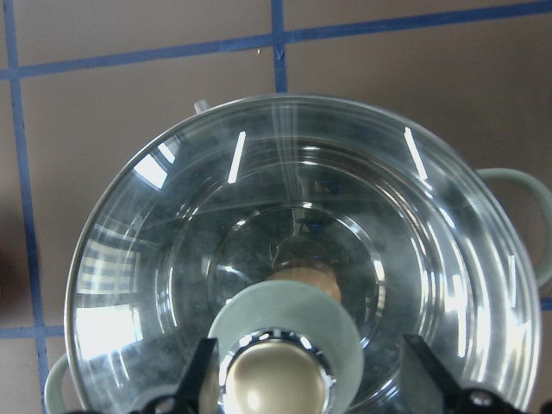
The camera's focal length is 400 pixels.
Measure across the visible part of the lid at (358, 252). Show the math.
Real size ≈ 22.9 cm
Opposite edges: (75, 254), (525, 252)
Size in the image = √((525 - 75)² + (254 - 252)²) = 450 px
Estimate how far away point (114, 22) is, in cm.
34.8
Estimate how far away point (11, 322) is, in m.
0.37
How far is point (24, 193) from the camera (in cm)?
36.2
